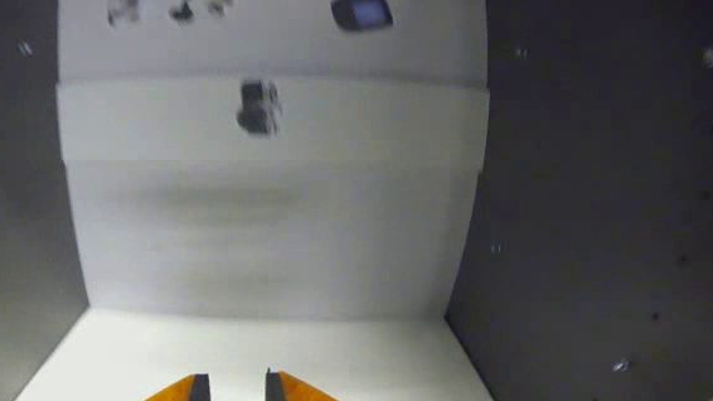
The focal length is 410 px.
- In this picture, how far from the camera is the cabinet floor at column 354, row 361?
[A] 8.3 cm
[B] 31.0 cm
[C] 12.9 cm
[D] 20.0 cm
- [B] 31.0 cm
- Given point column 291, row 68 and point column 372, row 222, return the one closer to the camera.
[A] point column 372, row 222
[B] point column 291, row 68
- [B] point column 291, row 68
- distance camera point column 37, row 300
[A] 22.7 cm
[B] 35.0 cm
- [A] 22.7 cm
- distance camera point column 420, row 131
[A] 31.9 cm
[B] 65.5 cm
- [A] 31.9 cm
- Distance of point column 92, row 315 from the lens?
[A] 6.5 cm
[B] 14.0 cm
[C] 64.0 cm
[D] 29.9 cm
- [D] 29.9 cm
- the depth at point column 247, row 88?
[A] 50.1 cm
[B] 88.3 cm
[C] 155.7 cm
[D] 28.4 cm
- [D] 28.4 cm
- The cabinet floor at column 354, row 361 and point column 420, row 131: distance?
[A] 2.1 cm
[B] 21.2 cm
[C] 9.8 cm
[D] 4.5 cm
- [B] 21.2 cm
